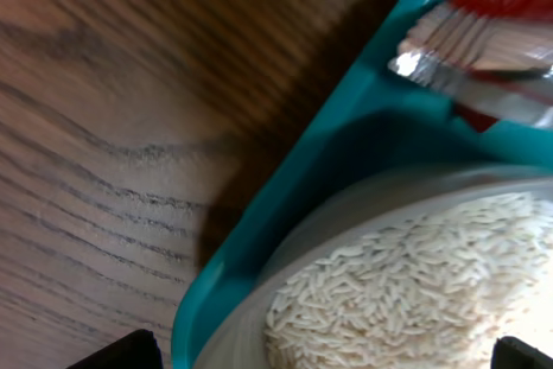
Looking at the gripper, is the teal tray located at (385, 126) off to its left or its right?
Right.
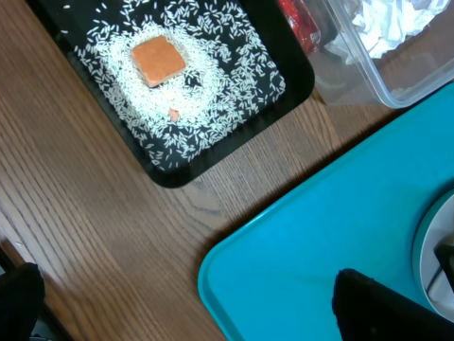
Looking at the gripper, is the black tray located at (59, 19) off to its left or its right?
Left.
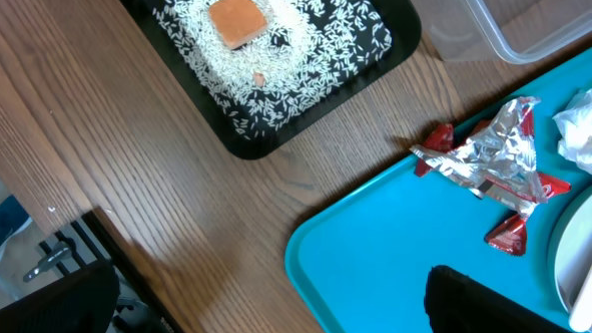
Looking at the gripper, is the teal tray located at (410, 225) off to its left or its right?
Right.
